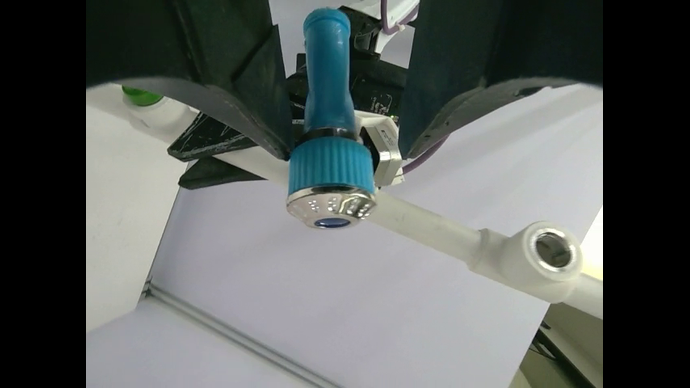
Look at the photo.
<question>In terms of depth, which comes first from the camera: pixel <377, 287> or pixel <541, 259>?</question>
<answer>Pixel <541, 259></answer>
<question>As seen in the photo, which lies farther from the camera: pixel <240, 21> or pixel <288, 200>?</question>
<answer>Pixel <288, 200></answer>
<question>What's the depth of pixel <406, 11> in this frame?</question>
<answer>42.7 cm</answer>
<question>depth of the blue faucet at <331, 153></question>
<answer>12.7 cm</answer>
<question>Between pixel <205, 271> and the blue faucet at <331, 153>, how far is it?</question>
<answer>86.3 cm</answer>
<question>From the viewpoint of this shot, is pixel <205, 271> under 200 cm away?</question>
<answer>Yes</answer>
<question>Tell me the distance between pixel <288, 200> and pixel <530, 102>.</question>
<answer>73.9 cm</answer>
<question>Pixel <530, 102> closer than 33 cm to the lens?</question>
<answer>No</answer>
